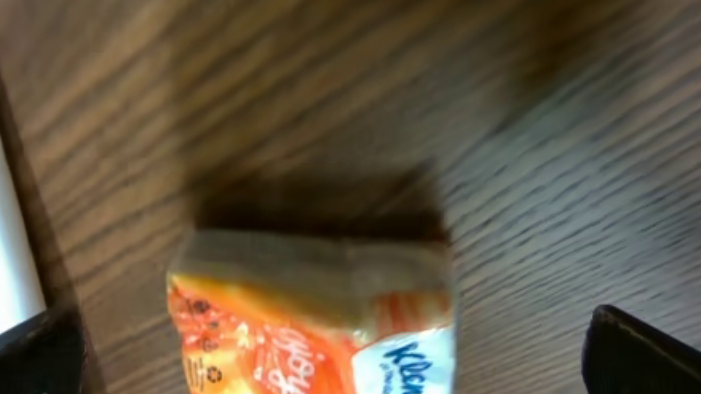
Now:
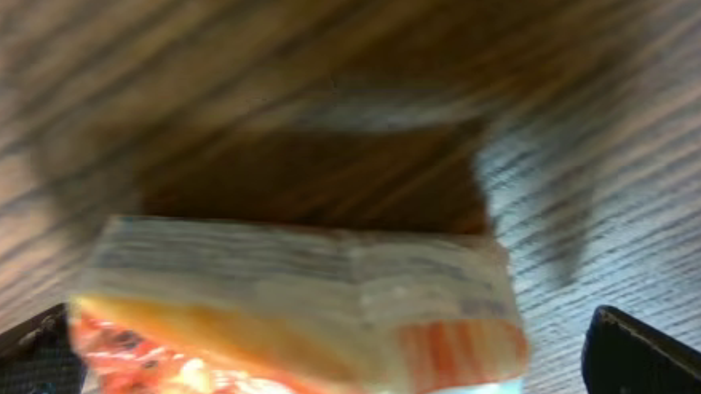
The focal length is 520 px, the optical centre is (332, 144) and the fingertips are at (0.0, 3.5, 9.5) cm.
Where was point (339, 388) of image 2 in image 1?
[331, 333]
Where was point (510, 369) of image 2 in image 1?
[439, 321]
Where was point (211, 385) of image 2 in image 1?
[254, 340]
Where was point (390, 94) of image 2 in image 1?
[368, 146]
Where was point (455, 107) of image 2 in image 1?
[411, 154]
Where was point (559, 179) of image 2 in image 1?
[487, 201]
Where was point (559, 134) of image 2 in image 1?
[482, 171]
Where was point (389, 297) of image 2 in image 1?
[368, 278]
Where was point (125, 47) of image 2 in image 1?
[199, 118]
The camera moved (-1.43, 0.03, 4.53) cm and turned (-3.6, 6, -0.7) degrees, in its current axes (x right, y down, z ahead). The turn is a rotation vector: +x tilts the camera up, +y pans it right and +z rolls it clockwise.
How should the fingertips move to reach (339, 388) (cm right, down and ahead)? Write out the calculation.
Match in image 1: (331, 333)
Lens distortion: small
Without the rotation = (331, 333) rotated by (3.6, -6, 0.7) degrees = (275, 297)
Parallax in y = 297 − 388 = -91 px
Pixels from centre = 297 − 144 = 153 px
Depth = (focal length × move down − pixels from centre × move ahead) ÷ parallax = (520 × 0.03 − 153 × 4.53) ÷ (-91) = (15.6 − 693.09) ÷ (-91) = -677.49 ÷ (-91) = 7.4 cm
Right of the camera = (x − centre x) × depth ÷ focal length = (339 − 332) × 7.4 ÷ 520 = 0.1 cm
Down from the camera = (y − centre y) × depth ÷ focal length = (388 − 144) × 7.4 ÷ 520 = 3.5 cm
From the fingertips = (right, down, depth) − fingertips = (0.1, 3.5, 7.4) − (0.0, 3.5, 9.5) = (0.1, 0.0, -2.1) cm
Would the fingertips close on that exact spot? yes
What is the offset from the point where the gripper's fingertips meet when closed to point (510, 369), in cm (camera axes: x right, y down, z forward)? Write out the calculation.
Match in image 1: (439, 321)
Lens distortion: small
Without the rotation = (439, 321) rotated by (3.6, -6, 0.7) degrees = (380, 284)
Parallax in x = 380 − 510 = -130 px
Pixels from centre = 380 − 332 = 48 px
Depth = (focal length × move right − pixels from centre × move ahead) ÷ parallax = (520 × (-1.43) − 48 × 4.53) ÷ (-130) = (-743.6 − 217.44) ÷ (-130) = -961.04 ÷ (-130) = 7.4 cm
Right of the camera = (x − centre x) × depth ÷ focal length = (510 − 332) × 7.4 ÷ 520 = 2.5 cm
Down from the camera = (y − centre y) × depth ÷ focal length = (369 − 144) × 7.4 ÷ 520 = 3.2 cm
From the fingertips = (right, down, depth) − fingertips = (2.5, 3.2, 7.4) − (0.0, 3.5, 9.5) = (2.5, -0.3, -2.1) cm
Would the fingertips close on that exact spot? maybe
